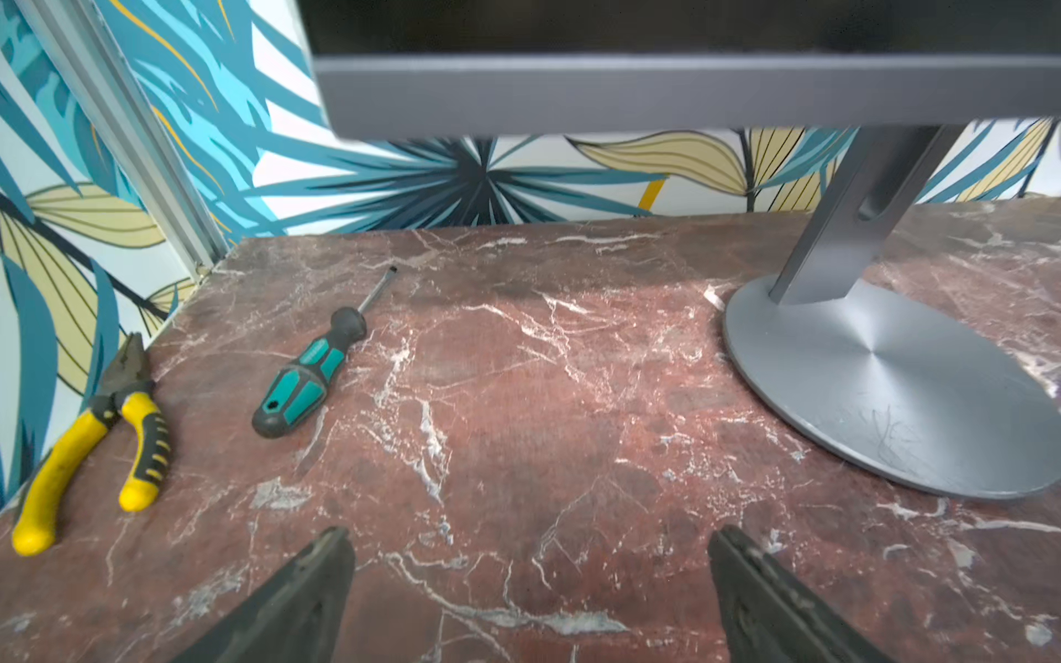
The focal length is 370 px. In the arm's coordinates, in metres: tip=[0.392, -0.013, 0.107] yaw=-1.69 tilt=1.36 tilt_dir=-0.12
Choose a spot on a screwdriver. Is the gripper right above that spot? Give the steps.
Screwdriver: pixel (296, 396)
Spot straight below the gripper: (523, 650)
Offset right in the picture: about -0.138 m
Offset up in the picture: about 0.107 m
Picture right, in the arm's axes = (cos(yaw), sin(yaw)) = (cos(-1.69), sin(-1.69)) = (-0.119, -0.993)
Picture up, in the arm's axes = (-sin(yaw), cos(yaw)) = (0.993, -0.119)
Move = offset right * picture right + offset up * picture up = -0.138 * (-0.119, -0.993) + 0.107 * (0.993, -0.119) = (0.123, 0.124) m
Target = tip + move = (0.392, -0.013) + (0.123, 0.124) = (0.515, 0.111) m
Length of the move = sqrt(0.123^2 + 0.124^2) = 0.175 m
Lined up (within 0.02 m)? 0.175 >= 0.02, so no
